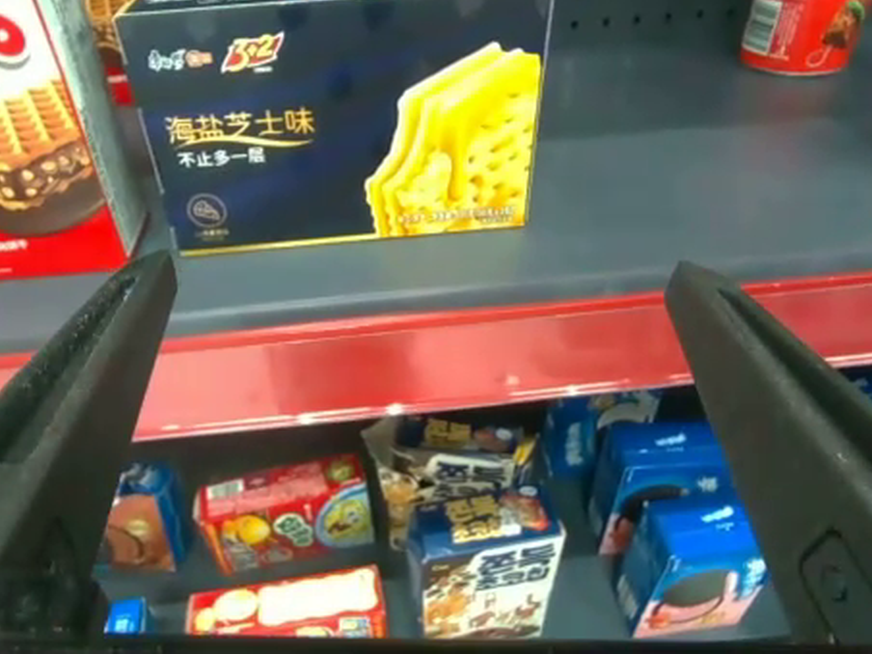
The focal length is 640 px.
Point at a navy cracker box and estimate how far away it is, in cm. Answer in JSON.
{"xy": [338, 93], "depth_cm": 23.9}
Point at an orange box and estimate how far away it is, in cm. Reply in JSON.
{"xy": [286, 512], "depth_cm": 53.9}
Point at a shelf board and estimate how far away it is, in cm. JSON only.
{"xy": [720, 164], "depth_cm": 33.3}
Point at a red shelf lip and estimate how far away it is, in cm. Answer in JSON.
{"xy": [429, 361], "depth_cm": 24.8}
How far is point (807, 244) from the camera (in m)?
0.275
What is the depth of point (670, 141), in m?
0.357
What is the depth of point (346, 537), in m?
0.579
